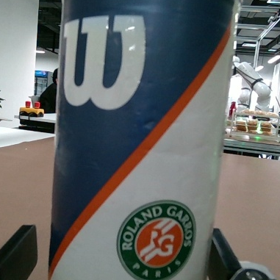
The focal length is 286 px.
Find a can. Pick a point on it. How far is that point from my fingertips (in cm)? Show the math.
Where the fingertips would meet: pixel (121, 243), depth ≈ 16.4 cm
Can: pixel (140, 140), depth ≈ 9.0 cm
Forward = object depth - fingertip depth = 9.0 - 16.4 = -7.4 cm
Right of the fingertips ≈ 1.1 cm
Down from the fingertips ≈ -6.1 cm
Straight-line distance = √(forward² + right² + down²) = √((-7.4)² + 1.1² + (-6.1)²) = 9.7 cm
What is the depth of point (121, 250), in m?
0.097
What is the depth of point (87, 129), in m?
0.093
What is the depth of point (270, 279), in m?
0.103
